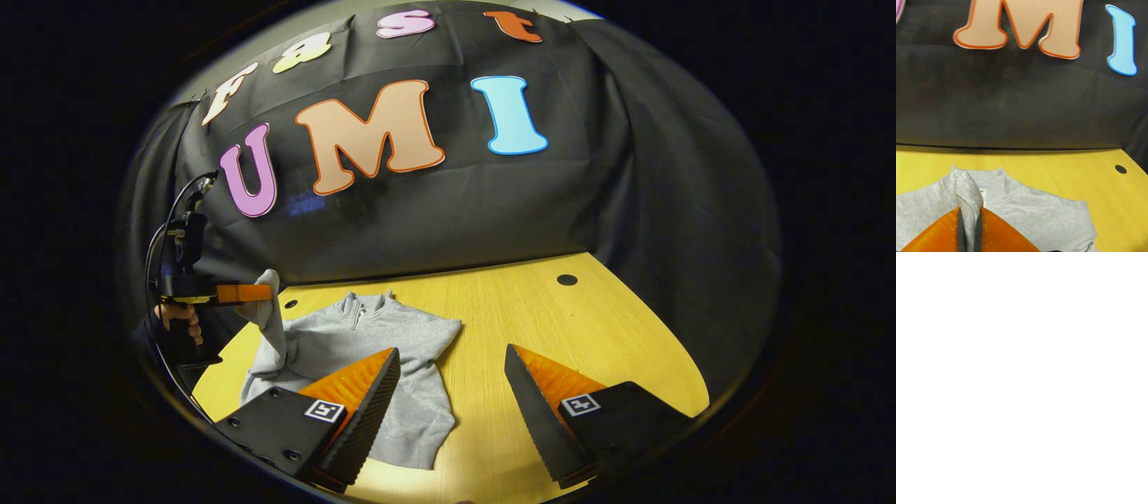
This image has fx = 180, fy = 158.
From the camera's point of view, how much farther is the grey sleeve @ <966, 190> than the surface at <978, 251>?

6.1 centimetres.

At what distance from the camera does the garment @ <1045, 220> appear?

30.8 centimetres.

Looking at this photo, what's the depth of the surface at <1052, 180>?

44.8 centimetres.

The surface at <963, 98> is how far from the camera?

37.5 centimetres.

